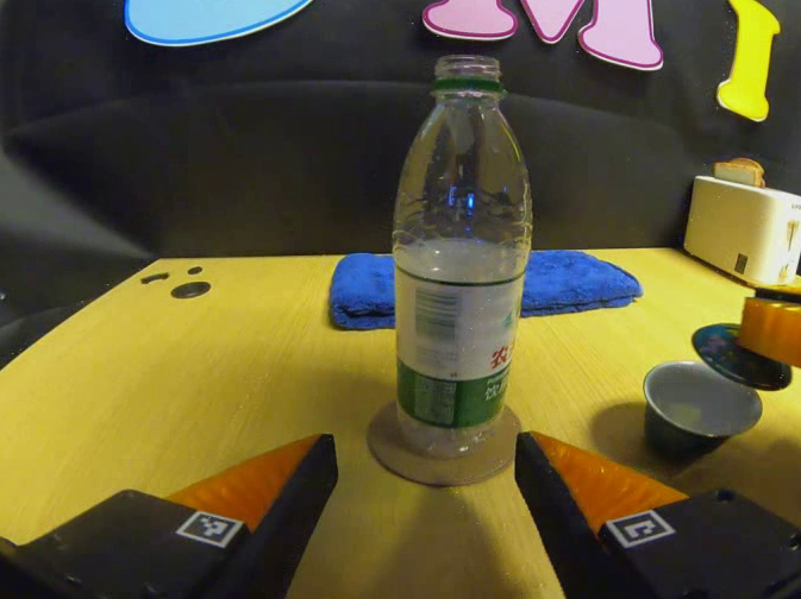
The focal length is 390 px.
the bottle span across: 2in
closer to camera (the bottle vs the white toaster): the bottle
